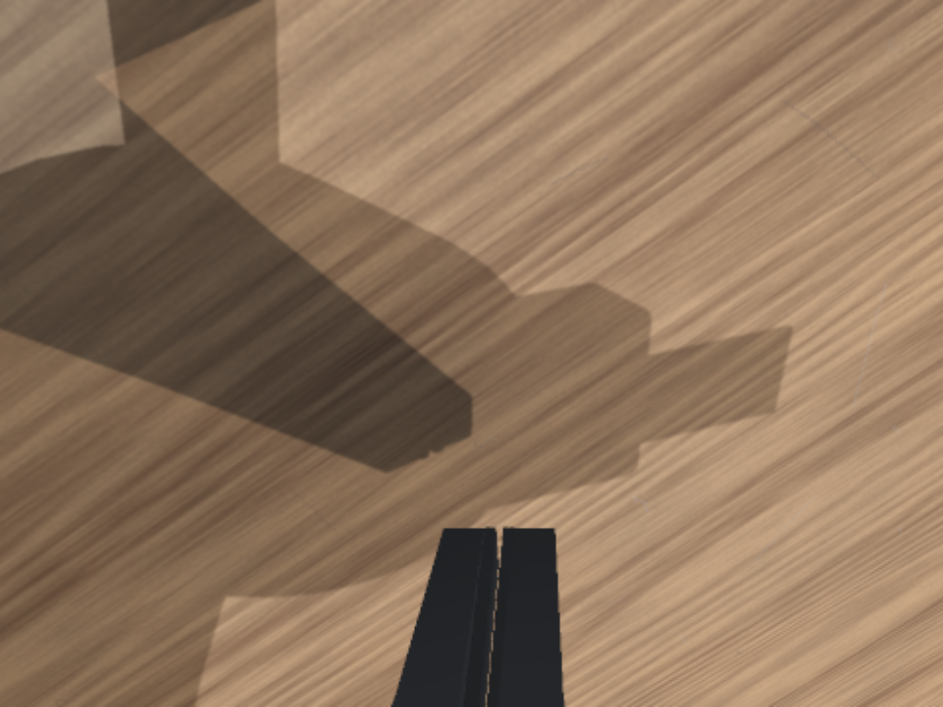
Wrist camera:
Q: Test item: indicate whether point (653, 641) is located left or right of the gripper.
A: right
Q: Before grasping, in my camera's picture, do I need to go up or down to point straight at point (653, 641)?
A: down
Q: How far forward of the tool tip is point (653, 641), along the tool axis (inches)? Number only.
A: 1.1
